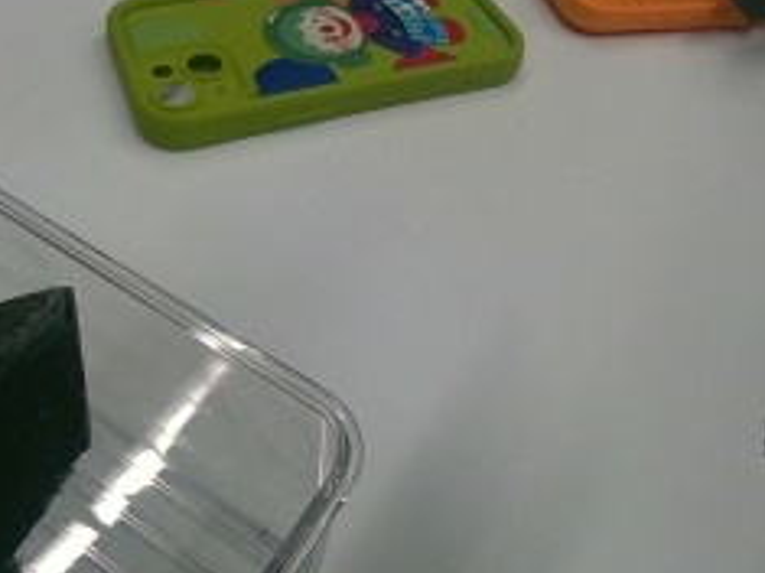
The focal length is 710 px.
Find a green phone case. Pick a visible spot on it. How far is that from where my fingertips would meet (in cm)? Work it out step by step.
Where the fingertips would meet: pixel (428, 307), depth ≈ 11.2 cm
Green phone case: pixel (255, 56), depth ≈ 25.3 cm
Forward = object depth - fingertip depth = 25.3 - 11.2 = 14.1 cm
Right of the fingertips ≈ -4.9 cm
Down from the fingertips ≈ -8.1 cm
Distance = √(forward² + right² + down²) = √(14.1² + (-4.9)² + (-8.1)²) = 17.0 cm
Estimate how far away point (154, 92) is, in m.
0.234
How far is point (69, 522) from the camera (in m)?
0.158
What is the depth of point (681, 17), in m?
0.308
